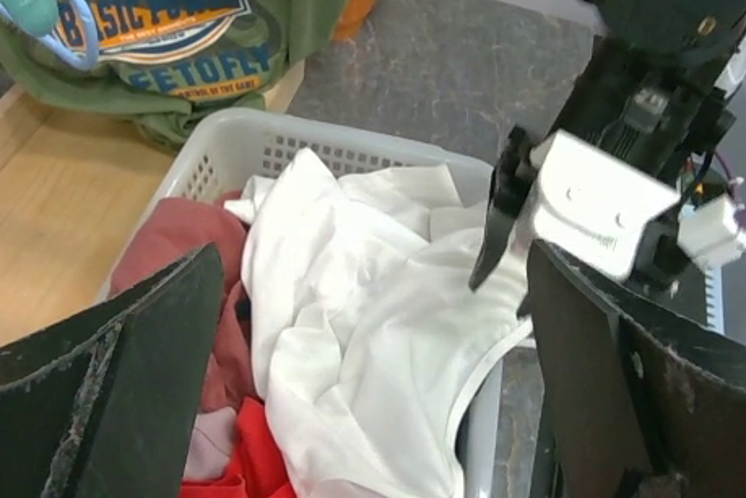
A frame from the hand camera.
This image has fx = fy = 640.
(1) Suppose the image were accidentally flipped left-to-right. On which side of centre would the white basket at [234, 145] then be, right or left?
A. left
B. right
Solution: B
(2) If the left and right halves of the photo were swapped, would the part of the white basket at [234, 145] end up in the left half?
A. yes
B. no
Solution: B
